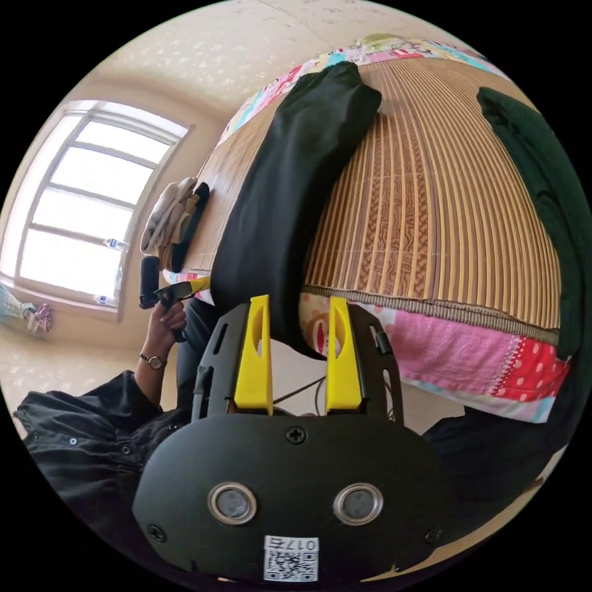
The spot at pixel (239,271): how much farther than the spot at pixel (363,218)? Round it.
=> Estimated 0.10 m.
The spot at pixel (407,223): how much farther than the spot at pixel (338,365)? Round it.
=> Estimated 0.07 m.
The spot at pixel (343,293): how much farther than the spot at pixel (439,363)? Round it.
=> Estimated 0.06 m.
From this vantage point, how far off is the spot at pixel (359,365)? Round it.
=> The camera is 0.07 m from the spot at pixel (359,365).
